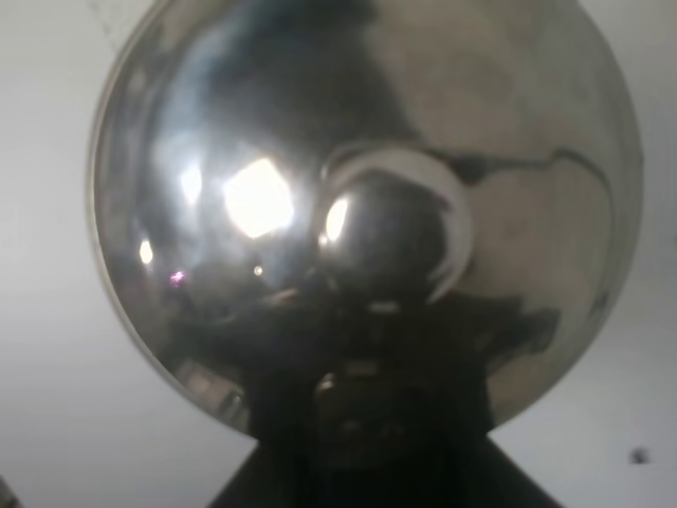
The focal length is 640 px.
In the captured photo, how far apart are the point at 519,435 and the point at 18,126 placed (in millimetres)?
258

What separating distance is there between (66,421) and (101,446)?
0.02 meters

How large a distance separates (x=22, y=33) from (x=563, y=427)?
29.1 centimetres

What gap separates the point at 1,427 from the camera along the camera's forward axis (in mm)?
292

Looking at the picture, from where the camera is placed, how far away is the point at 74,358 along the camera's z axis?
289 mm

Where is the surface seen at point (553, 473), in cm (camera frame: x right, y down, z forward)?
(10.1, 10.4, 30.9)

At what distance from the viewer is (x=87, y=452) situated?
0.975ft

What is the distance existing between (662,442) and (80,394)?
0.27 m

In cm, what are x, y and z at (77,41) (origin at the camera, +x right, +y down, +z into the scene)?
(-10.6, -8.6, 26.2)

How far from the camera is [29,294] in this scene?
0.28m

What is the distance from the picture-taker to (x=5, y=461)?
29.5 centimetres

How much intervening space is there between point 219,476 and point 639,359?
0.20 metres

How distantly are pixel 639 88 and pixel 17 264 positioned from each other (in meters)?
0.28

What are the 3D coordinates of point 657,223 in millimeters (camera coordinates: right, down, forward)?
(145, -14, 298)

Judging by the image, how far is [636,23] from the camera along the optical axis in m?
0.29

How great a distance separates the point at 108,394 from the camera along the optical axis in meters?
0.29

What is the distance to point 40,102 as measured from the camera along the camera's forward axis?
264mm

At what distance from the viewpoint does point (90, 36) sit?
0.26m
